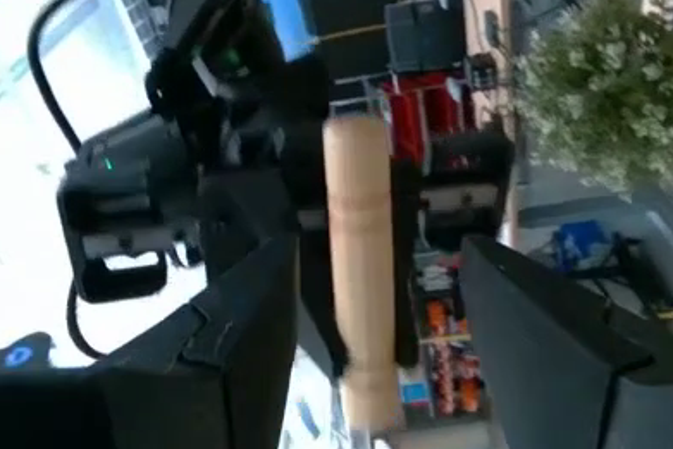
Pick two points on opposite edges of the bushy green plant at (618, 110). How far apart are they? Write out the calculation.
Physical size ≈ 16.4 cm
Endpoints: (582, 8), (645, 183)
Size in the image = √((645 − 582)² + (183 − 8)²) = 186 px
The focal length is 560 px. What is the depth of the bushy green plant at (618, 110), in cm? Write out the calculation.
Depth = focal length × physical size / size in the image = 560 × 16.4 / 186 = 49.4 cm
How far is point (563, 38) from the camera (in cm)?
49.8
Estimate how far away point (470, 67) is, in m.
2.121
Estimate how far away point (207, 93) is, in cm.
31.9
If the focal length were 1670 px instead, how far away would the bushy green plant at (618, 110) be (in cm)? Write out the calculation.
Depth = focal length × physical size / size in the image = 1670 × 16.4 / 186 = 147.2 cm
